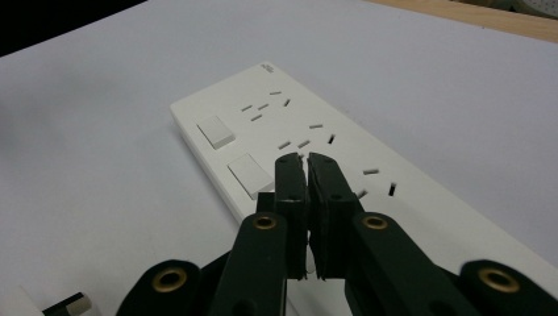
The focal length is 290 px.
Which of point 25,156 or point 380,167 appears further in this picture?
point 25,156

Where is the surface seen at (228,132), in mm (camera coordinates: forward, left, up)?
(172, 30, 16)

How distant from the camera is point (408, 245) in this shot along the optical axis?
0.199ft

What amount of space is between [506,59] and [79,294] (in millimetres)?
329

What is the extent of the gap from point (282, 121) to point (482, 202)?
118mm

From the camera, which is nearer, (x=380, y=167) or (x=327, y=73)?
(x=380, y=167)

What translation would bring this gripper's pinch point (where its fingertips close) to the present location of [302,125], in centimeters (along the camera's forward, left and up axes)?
(5.7, -0.5, 2.8)

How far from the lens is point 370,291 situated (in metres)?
0.061

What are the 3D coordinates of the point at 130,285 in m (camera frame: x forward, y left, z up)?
(0.144, 0.075, -0.064)

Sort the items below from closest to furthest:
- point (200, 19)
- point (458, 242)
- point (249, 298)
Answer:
point (249, 298) → point (458, 242) → point (200, 19)

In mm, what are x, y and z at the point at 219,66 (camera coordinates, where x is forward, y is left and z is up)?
(275, 57, 89)

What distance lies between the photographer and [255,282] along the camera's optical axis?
52mm

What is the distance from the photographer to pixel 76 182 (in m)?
0.195

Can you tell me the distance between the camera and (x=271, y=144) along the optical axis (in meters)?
0.163

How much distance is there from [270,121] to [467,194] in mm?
118

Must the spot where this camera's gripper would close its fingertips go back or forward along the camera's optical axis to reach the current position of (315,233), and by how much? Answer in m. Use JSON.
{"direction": "back", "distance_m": 0.030}

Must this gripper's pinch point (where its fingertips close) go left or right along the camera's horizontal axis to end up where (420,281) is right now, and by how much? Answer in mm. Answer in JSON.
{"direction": "right", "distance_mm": 16}

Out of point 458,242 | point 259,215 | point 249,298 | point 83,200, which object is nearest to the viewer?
point 249,298

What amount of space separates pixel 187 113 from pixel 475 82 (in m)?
0.214

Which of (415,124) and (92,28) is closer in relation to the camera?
(415,124)

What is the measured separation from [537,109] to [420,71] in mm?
81

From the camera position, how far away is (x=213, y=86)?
0.210 meters

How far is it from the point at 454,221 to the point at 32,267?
0.216 m

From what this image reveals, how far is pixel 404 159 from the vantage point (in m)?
0.144

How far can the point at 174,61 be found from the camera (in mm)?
291

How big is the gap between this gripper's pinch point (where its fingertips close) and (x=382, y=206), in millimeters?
44

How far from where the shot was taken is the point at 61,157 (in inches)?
8.43
